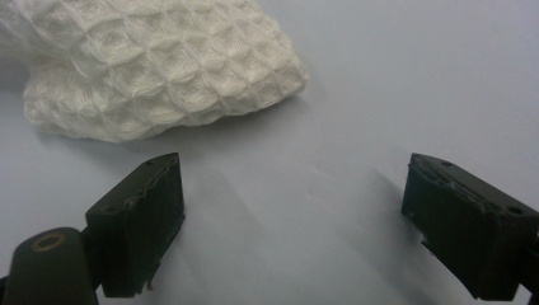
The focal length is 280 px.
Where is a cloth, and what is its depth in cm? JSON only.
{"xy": [158, 65], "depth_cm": 8.7}
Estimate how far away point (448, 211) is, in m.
0.069
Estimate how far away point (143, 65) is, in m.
0.088
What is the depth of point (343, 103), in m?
0.126
